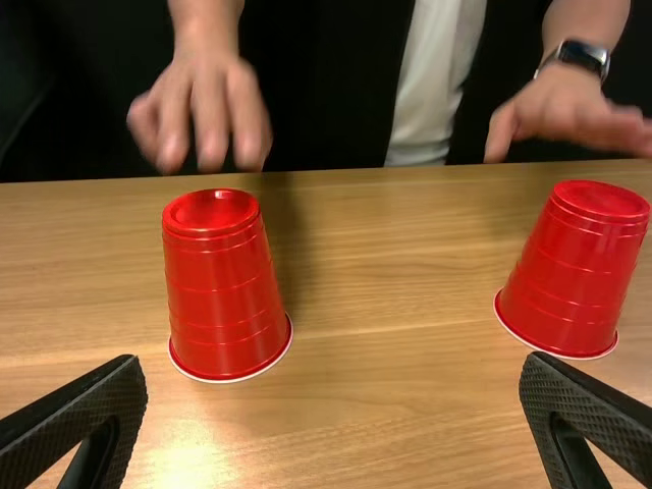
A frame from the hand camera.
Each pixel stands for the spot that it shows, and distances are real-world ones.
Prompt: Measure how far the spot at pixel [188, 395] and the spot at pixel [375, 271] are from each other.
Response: about 203mm

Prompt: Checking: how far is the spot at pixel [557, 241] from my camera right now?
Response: about 282mm

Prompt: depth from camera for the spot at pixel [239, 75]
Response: about 257mm

